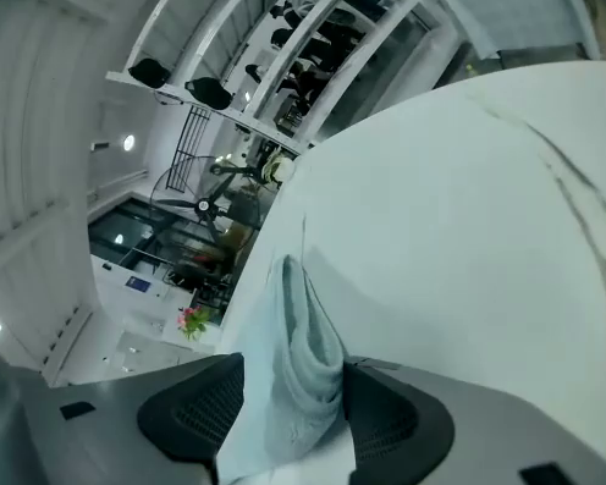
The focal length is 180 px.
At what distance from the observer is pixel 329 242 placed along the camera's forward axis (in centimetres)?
18.5

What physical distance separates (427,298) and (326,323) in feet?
0.244

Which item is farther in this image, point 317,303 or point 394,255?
point 317,303

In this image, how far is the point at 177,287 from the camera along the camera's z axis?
3.320m

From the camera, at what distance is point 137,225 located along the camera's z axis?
14.401 ft

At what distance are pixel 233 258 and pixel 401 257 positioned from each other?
5691 mm

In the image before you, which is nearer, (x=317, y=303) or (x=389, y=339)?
(x=389, y=339)

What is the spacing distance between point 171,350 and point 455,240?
120.89 inches

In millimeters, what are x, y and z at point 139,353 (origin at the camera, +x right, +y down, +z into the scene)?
(-2168, 1410, 1645)

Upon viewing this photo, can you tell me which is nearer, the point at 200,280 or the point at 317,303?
the point at 317,303

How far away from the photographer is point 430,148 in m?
0.115

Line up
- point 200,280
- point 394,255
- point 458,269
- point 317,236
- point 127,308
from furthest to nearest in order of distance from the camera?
1. point 200,280
2. point 127,308
3. point 317,236
4. point 394,255
5. point 458,269

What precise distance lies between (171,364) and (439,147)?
3.015 m

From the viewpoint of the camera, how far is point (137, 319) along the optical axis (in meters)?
2.166

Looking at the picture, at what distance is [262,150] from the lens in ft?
7.497

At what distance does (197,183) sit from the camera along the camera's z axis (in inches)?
47.75

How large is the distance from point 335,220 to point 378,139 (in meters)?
0.101

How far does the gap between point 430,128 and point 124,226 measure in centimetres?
655.8

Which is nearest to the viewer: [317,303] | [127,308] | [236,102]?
[317,303]

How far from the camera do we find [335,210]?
20.2 centimetres

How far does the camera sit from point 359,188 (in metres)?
0.177

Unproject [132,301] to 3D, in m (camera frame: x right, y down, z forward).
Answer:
(-3.062, 0.964, 2.441)

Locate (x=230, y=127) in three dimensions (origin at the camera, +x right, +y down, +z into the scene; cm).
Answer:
(-240.6, -398.2, 562.3)
